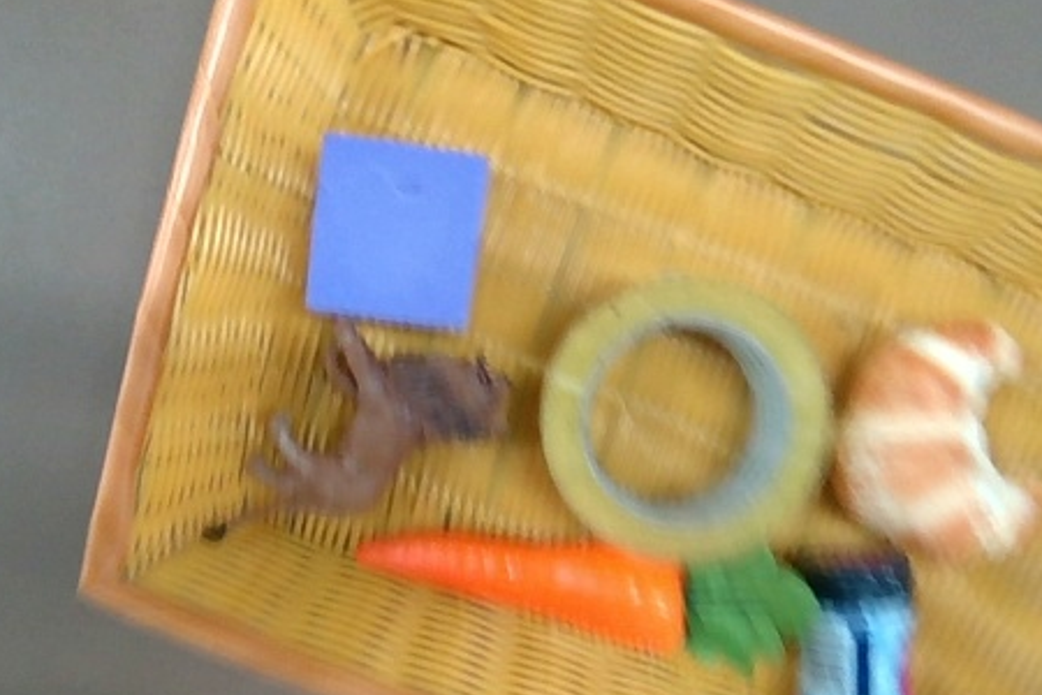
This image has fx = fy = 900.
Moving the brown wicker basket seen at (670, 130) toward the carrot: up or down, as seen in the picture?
down
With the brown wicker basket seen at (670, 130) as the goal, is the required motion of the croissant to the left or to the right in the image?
left
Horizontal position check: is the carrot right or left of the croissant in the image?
left
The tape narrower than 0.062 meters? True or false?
false
